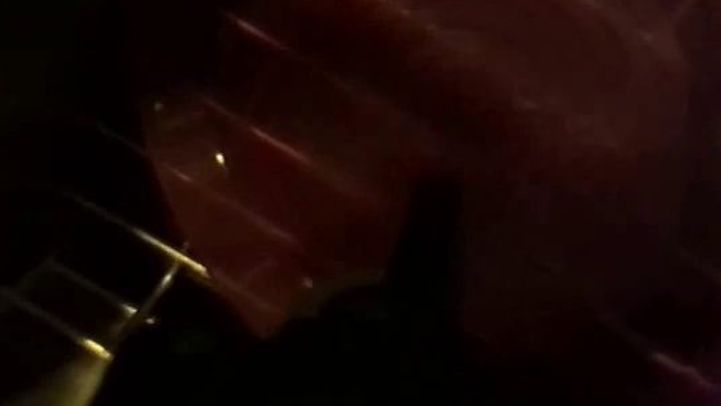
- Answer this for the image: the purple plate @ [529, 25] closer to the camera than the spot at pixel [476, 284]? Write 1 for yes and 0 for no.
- 1
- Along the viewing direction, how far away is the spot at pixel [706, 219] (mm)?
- 255 mm
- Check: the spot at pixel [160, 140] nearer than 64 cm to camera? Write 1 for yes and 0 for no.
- 1
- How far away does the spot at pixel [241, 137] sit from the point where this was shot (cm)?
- 30.5 cm
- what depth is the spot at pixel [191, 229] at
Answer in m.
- 0.320 m
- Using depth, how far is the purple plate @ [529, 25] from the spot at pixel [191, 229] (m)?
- 0.128 m
